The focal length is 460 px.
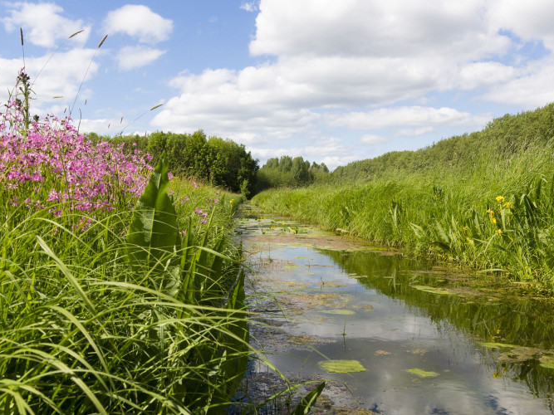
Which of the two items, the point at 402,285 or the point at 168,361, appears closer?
the point at 168,361

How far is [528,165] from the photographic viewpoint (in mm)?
4846

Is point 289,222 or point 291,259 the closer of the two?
point 291,259

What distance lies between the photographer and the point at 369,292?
393cm

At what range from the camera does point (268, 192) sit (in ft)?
92.0

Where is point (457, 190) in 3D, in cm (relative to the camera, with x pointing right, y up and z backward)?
(230, 22, -585)

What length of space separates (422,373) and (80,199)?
6.03ft

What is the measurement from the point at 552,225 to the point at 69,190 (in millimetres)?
3510

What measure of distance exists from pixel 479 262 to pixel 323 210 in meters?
6.09

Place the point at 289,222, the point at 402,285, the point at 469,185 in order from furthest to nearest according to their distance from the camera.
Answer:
the point at 289,222 > the point at 469,185 > the point at 402,285

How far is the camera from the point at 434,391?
6.74ft

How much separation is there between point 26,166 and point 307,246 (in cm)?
498

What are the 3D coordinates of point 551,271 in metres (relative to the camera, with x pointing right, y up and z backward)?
(2.15, -0.50, -3.57)

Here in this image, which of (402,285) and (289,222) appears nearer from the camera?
(402,285)

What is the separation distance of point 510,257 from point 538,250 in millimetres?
527

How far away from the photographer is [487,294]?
12.2ft

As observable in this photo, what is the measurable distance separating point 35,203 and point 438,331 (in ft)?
7.82

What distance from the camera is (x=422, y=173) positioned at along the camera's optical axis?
27.0ft

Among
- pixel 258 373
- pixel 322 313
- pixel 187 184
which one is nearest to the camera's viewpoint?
pixel 258 373

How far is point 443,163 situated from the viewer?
27.0ft

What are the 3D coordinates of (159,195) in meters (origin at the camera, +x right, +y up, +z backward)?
(-0.47, 0.05, -1.86)

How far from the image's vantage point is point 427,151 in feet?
98.6

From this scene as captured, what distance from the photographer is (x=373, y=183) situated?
9.10 m
